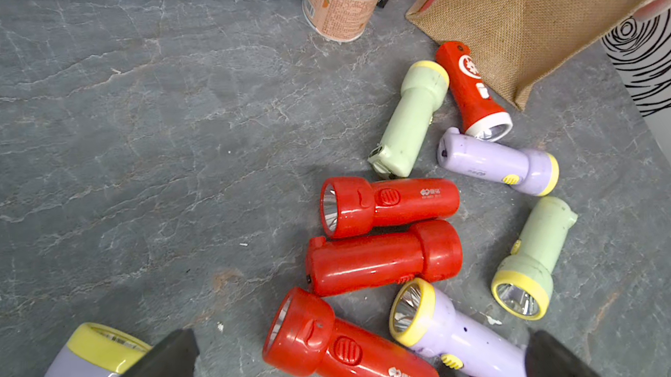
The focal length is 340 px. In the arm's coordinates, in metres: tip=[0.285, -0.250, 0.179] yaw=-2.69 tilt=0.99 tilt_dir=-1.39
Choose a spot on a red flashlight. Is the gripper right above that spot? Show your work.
Red flashlight: pixel (314, 343)
Going straight down, the gripper lands at: (275, 338)
Error right in the image ≈ 0.022 m
Error up in the image ≈ -0.002 m
Image right, in the arm's axes = (cos(yaw), sin(yaw)) = (cos(-2.69), sin(-2.69)) = (-0.900, -0.436)
Image up, in the arm's axes = (-sin(yaw), cos(yaw)) = (0.436, -0.900)
Move = error right * image right + error up * image up = 0.022 * (-0.900, -0.436) + (-0.002) * (0.436, -0.900) = (-0.021, -0.008) m
Target = tip + move = (0.285, -0.250) + (-0.021, -0.008) = (0.264, -0.258) m
Length of the move = sqrt((-0.021)^2 + (-0.008)^2) = 0.022 m
Lined up (within 0.02 m)? 0.022 >= 0.02, so no
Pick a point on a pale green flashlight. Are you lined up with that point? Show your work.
Pale green flashlight: pixel (392, 158)
Going straight down, the gripper lands at: (275, 338)
Error right in the image ≈ 0.087 m
Error up in the image ≈ 0.130 m
Image right, in the arm's axes = (cos(yaw), sin(yaw)) = (cos(-2.69), sin(-2.69)) = (-0.900, -0.436)
Image up, in the arm's axes = (-sin(yaw), cos(yaw)) = (0.436, -0.900)
Move = error right * image right + error up * image up = 0.087 * (-0.900, -0.436) + 0.130 * (0.436, -0.900) = (-0.022, -0.155) m
Target = tip + move = (0.285, -0.250) + (-0.022, -0.155) = (0.263, -0.405) m
Length of the move = sqrt((-0.022)^2 + (-0.155)^2) = 0.157 m
Lined up (within 0.02 m)? 0.157 >= 0.02, so no
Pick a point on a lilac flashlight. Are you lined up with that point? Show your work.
Lilac flashlight: pixel (525, 168)
Going straight down, the gripper lands at: (275, 338)
Error right in the image ≈ 0.233 m
Error up in the image ≈ 0.141 m
Image right, in the arm's axes = (cos(yaw), sin(yaw)) = (cos(-2.69), sin(-2.69)) = (-0.900, -0.436)
Image up, in the arm's axes = (-sin(yaw), cos(yaw)) = (0.436, -0.900)
Move = error right * image right + error up * image up = 0.233 * (-0.900, -0.436) + 0.141 * (0.436, -0.900) = (-0.148, -0.228) m
Target = tip + move = (0.285, -0.250) + (-0.148, -0.228) = (0.137, -0.478) m
Length of the move = sqrt((-0.148)^2 + (-0.228)^2) = 0.272 m
Lined up (within 0.02 m)? 0.272 >= 0.02, so no
